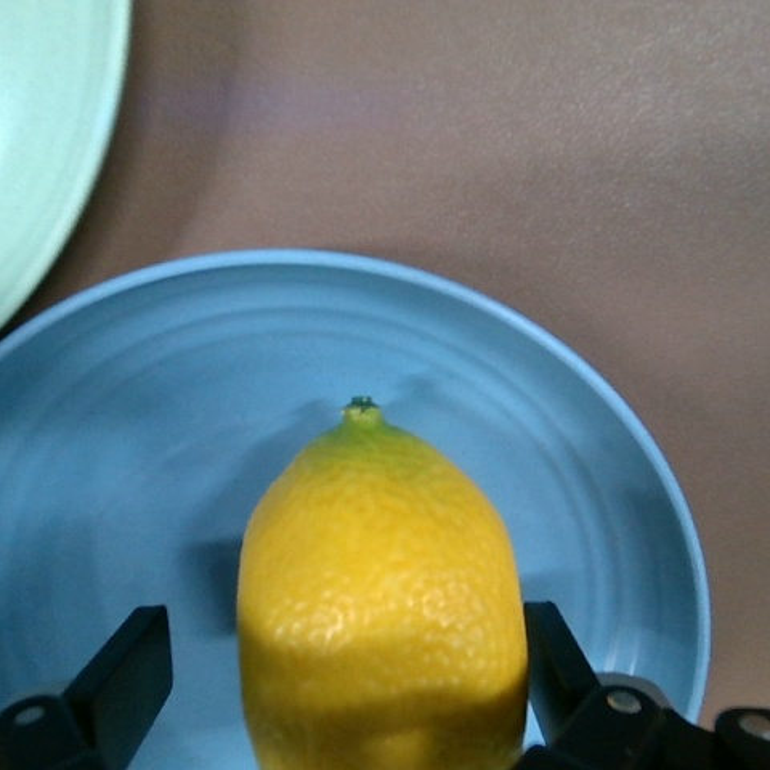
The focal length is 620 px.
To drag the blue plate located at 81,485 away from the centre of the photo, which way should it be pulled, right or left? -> Left.
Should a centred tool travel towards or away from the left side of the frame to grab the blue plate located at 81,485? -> Towards.
